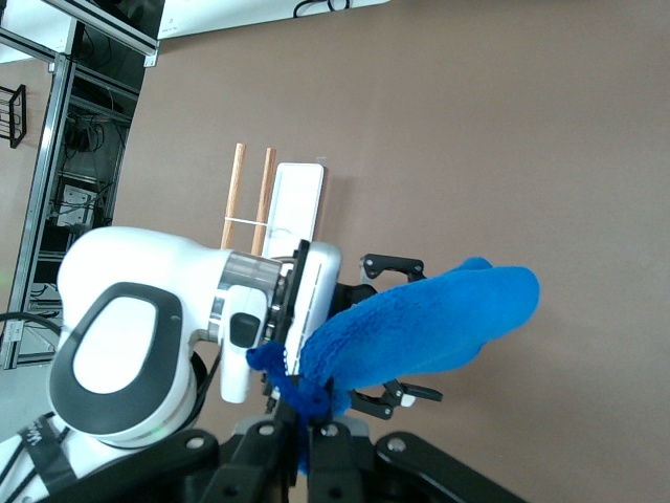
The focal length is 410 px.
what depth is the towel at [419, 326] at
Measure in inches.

6.8 in.

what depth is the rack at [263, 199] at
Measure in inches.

26.4 in.

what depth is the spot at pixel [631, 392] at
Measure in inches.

17.3 in.

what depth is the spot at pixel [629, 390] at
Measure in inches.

17.3 in.

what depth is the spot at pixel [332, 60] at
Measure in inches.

28.7 in.

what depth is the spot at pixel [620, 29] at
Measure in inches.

18.9 in.

